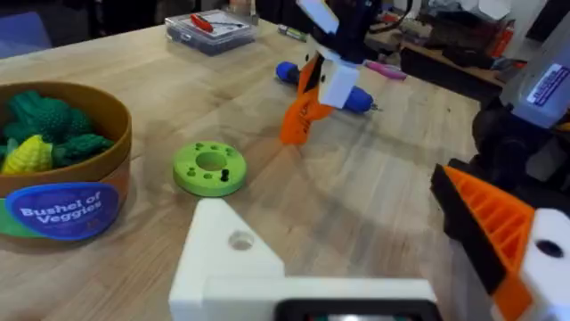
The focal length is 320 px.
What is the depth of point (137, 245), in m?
0.308
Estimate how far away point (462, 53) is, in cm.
172.7
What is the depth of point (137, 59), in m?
0.612
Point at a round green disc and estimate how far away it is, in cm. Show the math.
Position in the image: (210, 166)
Edge pixels: (174, 169), (246, 169)
Size in pixels = 246 − 174 = 72 px
Real size ≈ 8.4 cm
Depth = focal length × real size ÷ size in pixels = 320 × 8.4 ÷ 72 = 37.3 cm
